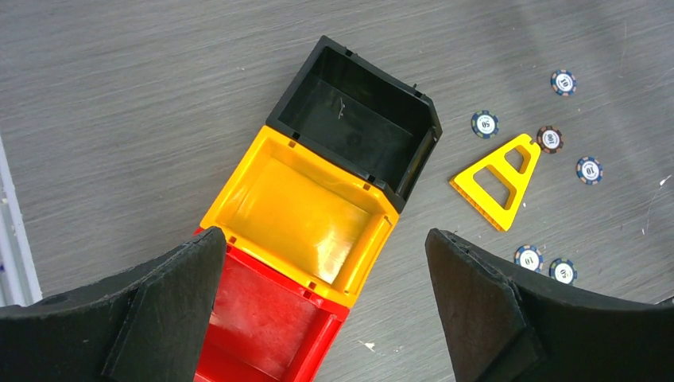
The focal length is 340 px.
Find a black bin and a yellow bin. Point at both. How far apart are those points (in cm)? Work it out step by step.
Black bin: at (358, 117), depth ≈ 44.5 cm
Yellow bin: at (300, 214), depth ≈ 41.6 cm
Difference across the image ≈ 14.3 cm
Depth difference = 44.5 - 41.6 = 2.9 cm
Total distance = √(difference across the image² + depth difference²) = √(14.3² + 2.9²) = 14.6 cm
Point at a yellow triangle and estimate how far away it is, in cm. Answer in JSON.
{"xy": [513, 178], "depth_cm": 45.1}
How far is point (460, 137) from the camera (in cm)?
46.6
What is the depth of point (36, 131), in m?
0.391
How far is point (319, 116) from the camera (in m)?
0.438
